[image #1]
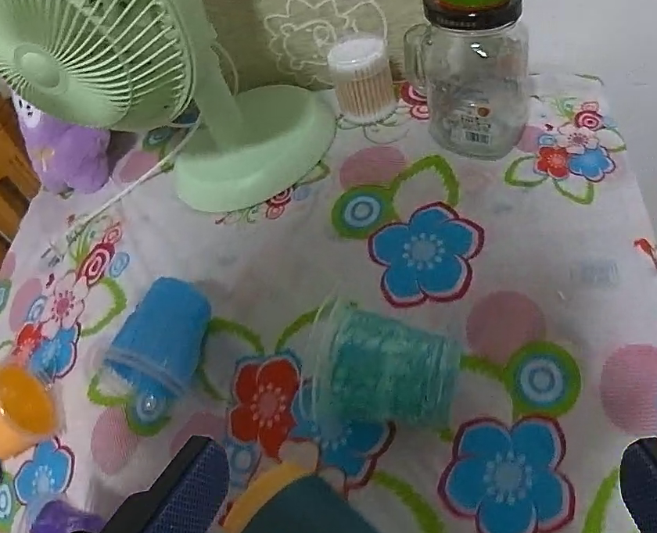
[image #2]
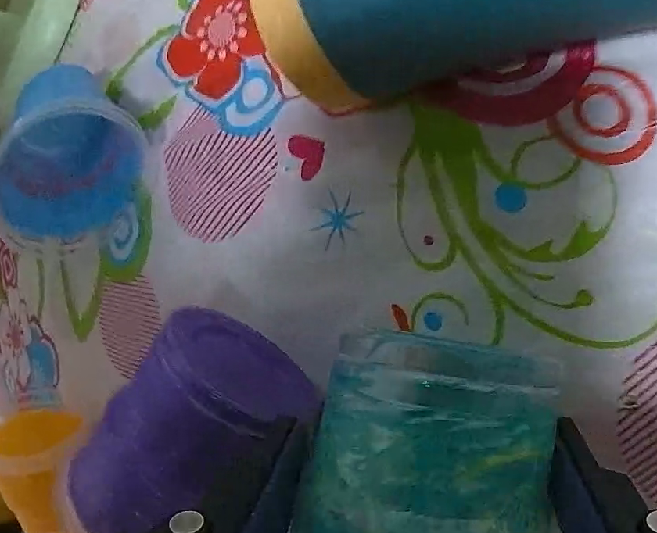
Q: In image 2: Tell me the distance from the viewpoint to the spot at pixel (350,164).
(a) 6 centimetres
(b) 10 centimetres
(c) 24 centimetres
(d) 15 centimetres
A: (d)
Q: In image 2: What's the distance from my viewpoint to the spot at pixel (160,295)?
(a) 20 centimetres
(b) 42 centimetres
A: (a)
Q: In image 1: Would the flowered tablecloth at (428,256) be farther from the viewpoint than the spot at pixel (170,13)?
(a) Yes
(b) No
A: (a)
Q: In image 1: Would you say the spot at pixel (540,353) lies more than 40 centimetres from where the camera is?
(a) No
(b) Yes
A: (a)
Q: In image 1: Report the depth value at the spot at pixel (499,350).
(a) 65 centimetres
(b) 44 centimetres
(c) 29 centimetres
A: (c)
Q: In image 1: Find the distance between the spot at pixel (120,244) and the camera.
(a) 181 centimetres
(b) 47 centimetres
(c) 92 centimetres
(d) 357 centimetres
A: (b)
